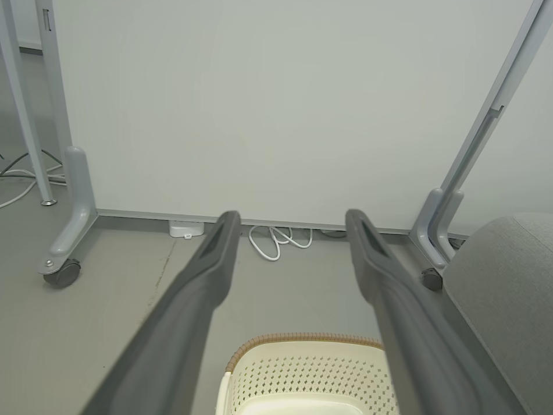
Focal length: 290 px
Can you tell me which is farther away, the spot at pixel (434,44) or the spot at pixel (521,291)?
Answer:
spot at pixel (434,44)
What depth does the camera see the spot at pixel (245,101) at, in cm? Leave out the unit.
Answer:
62.5
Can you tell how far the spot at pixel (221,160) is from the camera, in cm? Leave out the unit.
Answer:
70.1
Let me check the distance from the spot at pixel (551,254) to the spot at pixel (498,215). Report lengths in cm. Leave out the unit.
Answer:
54.3
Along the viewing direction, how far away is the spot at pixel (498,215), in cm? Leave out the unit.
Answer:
88.9
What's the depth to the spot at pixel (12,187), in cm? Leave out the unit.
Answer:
89.5
